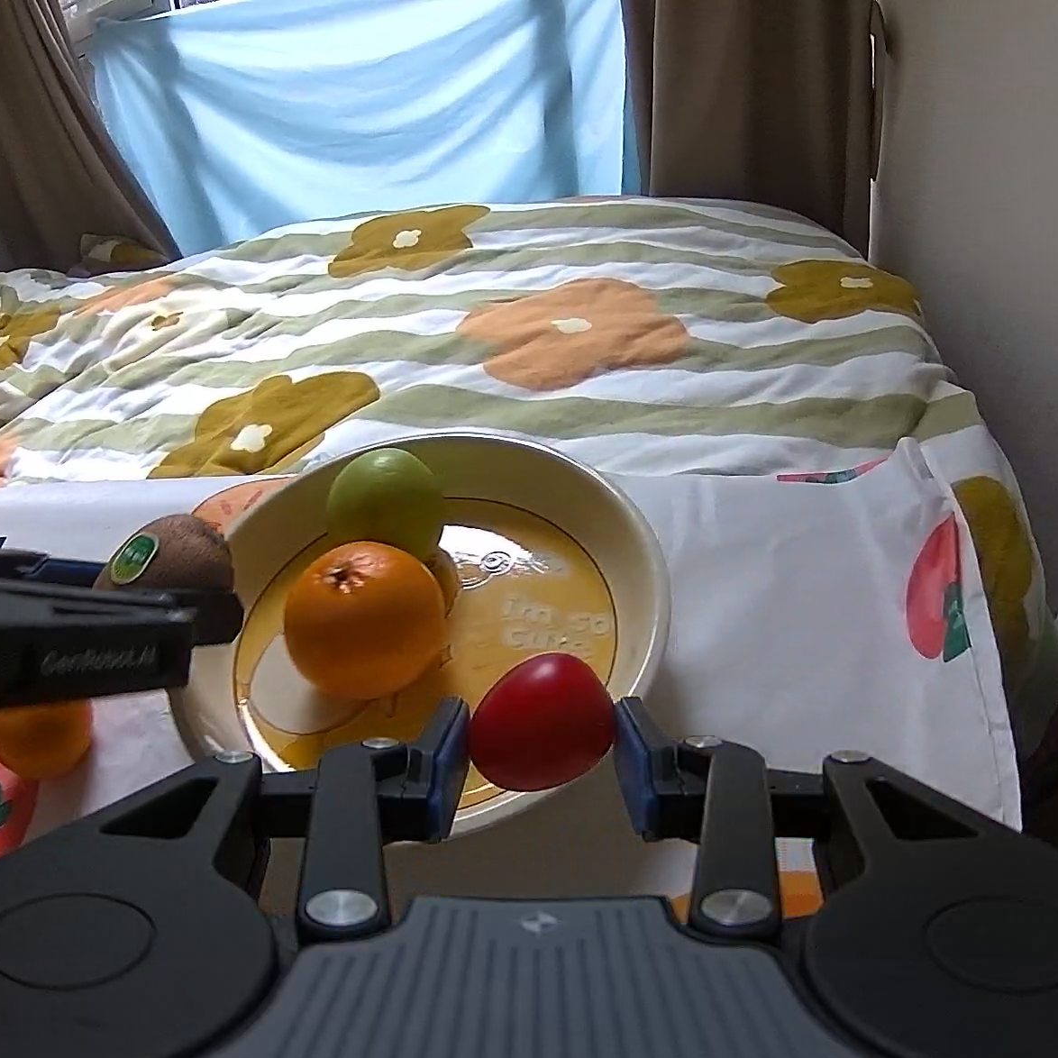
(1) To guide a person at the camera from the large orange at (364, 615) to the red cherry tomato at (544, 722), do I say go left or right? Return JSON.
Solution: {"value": "right"}
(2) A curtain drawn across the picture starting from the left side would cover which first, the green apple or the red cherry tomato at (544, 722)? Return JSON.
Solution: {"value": "the green apple"}
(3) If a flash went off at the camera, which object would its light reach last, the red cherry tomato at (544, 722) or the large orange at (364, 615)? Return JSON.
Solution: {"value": "the large orange"}
